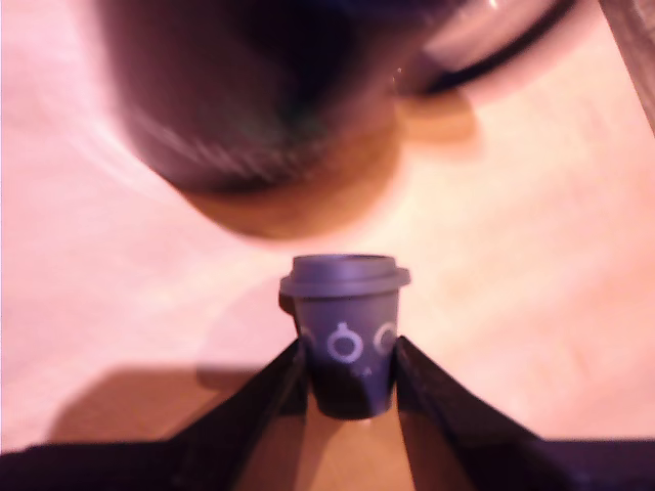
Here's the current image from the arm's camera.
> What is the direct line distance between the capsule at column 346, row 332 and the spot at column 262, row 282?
~1.7 inches
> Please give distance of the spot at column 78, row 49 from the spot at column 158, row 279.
~2.9 inches
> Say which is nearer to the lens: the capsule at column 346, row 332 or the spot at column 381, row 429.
the capsule at column 346, row 332
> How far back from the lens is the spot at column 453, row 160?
~6.8 inches
